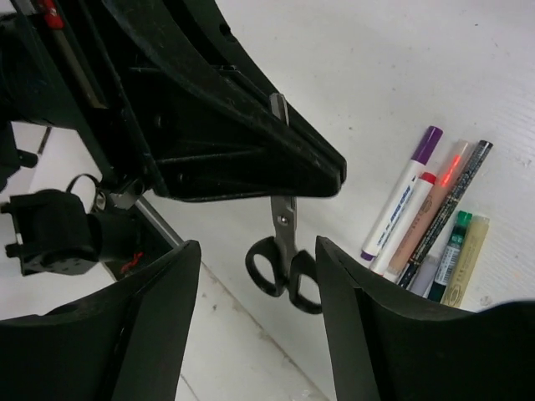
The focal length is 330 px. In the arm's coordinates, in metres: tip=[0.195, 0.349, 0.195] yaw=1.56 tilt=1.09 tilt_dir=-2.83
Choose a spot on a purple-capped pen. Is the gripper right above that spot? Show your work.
Purple-capped pen: at (389, 216)
Going straight down, the gripper lands at: (363, 244)
Offset right in the picture ≈ 0.024 m
Offset up in the picture ≈ 0.022 m
Picture right, in the arm's axes = (cos(yaw), sin(yaw)) = (cos(1.56), sin(1.56)) = (0.011, 1.000)
Picture up, in the arm's axes = (-sin(yaw), cos(yaw)) = (-1.000, 0.011)
Move = offset right · picture right + offset up · picture up = 0.024 · (0.011, 1.000) + 0.022 · (-1.000, 0.011) = (-0.022, 0.024) m
Target = tip + move = (0.195, 0.349) + (-0.022, 0.024) = (0.173, 0.373) m
Distance to move = √((-0.022)² + 0.024²) = 0.033 m
Lined up (within 0.02 m)? 0.033 ≥ 0.02, so no
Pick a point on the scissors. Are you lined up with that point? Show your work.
Scissors: at (290, 265)
Going straight down, the gripper lands at: (363, 244)
Offset right in the picture ≈ -0.015 m
Offset up in the picture ≈ -0.012 m
Picture right, in the arm's axes = (cos(yaw), sin(yaw)) = (cos(1.56), sin(1.56)) = (0.011, 1.000)
Picture up, in the arm's axes = (-sin(yaw), cos(yaw)) = (-1.000, 0.011)
Move = offset right · picture right + offset up · picture up = -0.015 · (0.011, 1.000) + (-0.012) · (-1.000, 0.011) = (0.012, -0.015) m
Target = tip + move = (0.195, 0.349) + (0.012, -0.015) = (0.207, 0.334) m
Distance to move = √(0.012² + (-0.015)²) = 0.019 m
Lined up (within 0.02 m)? 0.019 < 0.02, so yes
